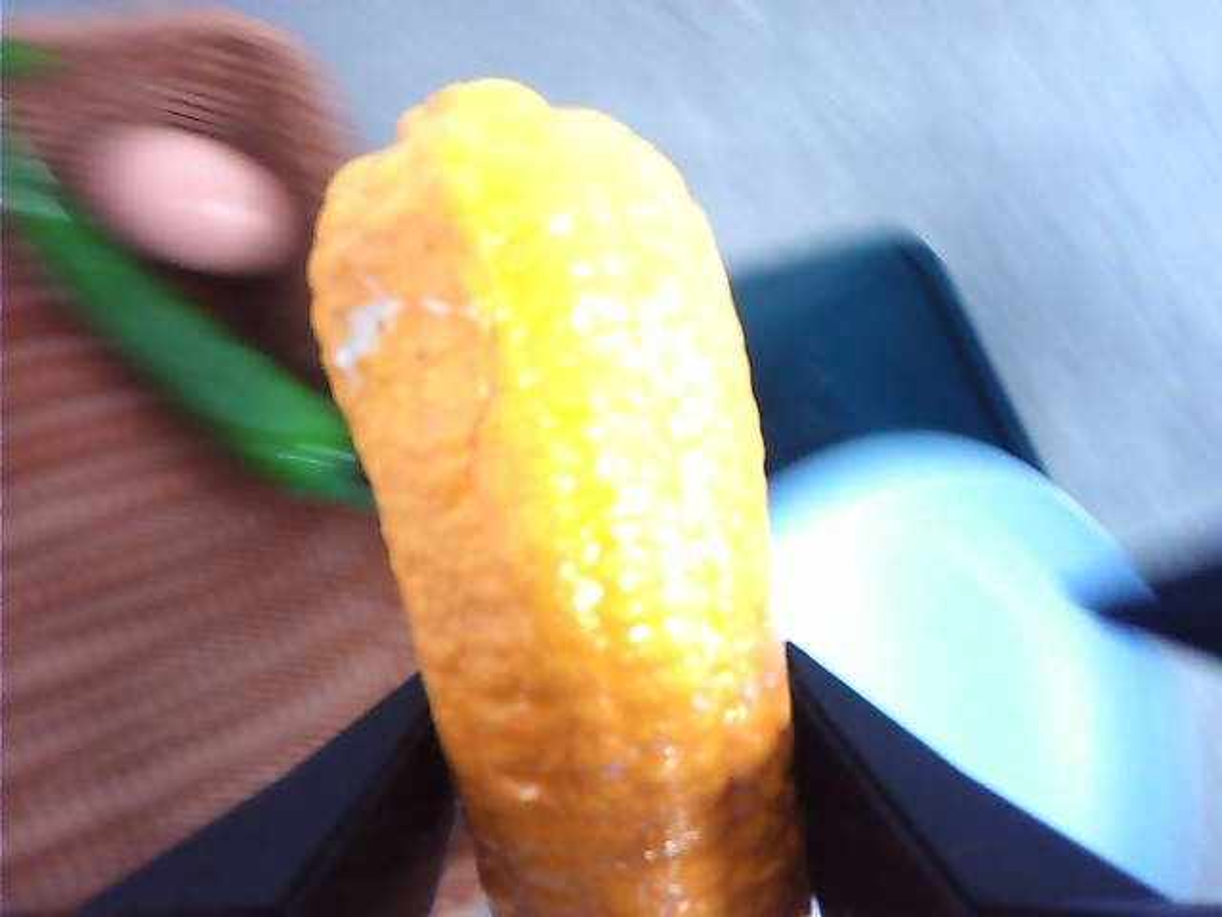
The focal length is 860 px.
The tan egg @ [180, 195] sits 28.3 centimeters from the camera.
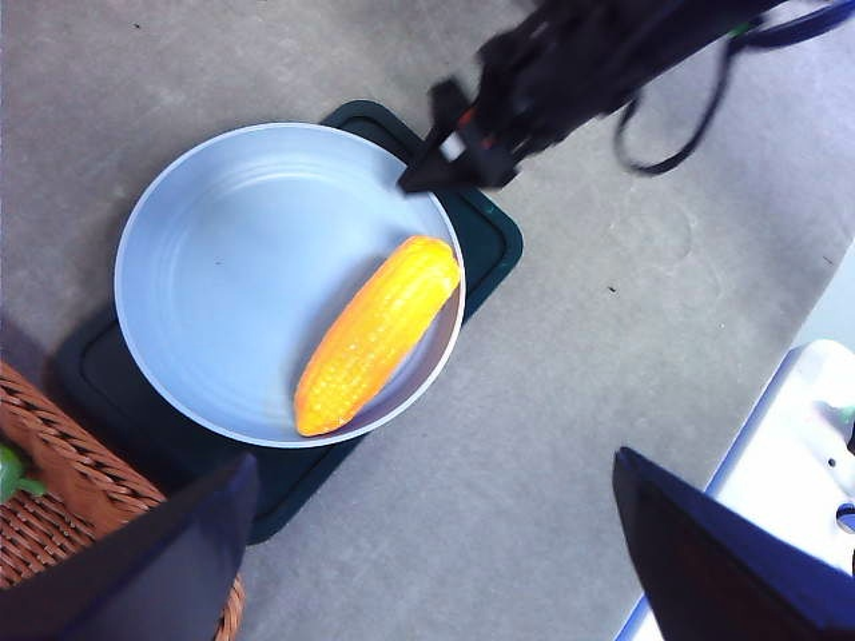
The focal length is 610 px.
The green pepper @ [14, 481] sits 29.8 centimeters from the camera.
